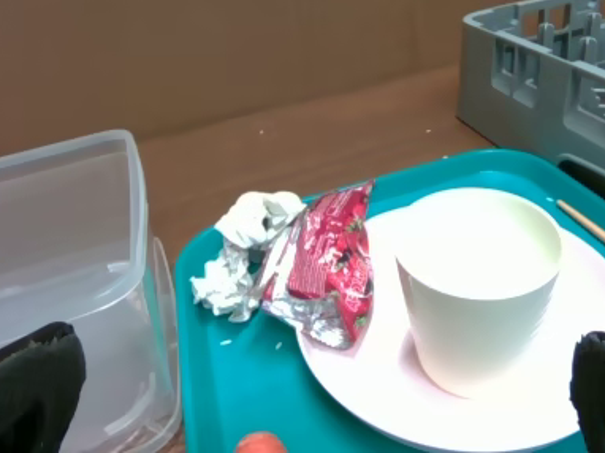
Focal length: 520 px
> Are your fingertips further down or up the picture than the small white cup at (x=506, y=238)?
Down
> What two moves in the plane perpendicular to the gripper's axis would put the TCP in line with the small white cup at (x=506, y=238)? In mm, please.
88 to the right; 71 down
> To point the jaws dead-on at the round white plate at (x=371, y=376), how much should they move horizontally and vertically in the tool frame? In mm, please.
23 to the right; 148 down
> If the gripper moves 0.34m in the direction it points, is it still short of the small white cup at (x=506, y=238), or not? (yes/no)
No
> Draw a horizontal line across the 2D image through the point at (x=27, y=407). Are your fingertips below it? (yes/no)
No
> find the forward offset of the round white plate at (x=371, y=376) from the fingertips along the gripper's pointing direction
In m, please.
0.127
